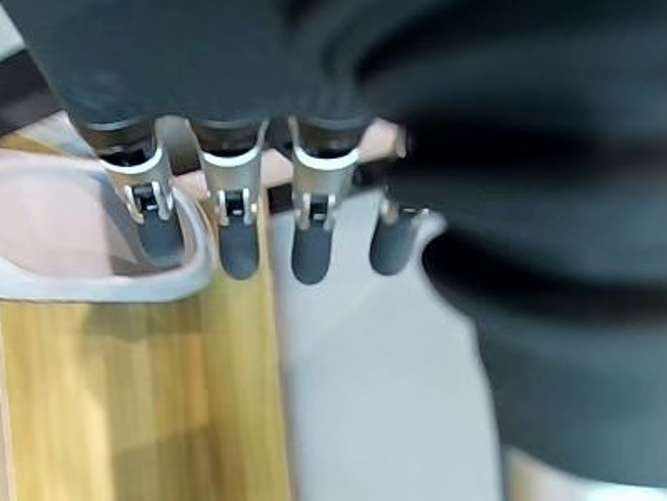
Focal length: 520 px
[request] Relative to the camera, is the surface at (265, 378) farther off than the surface at (364, 104)?
[reply] yes
[request] Distance of the surface at (105, 413) relative to the surface at (137, 102) in cm?
[reply] 34
[request] How far is the surface at (92, 64) to the surface at (364, 104) in cm?
[reply] 4
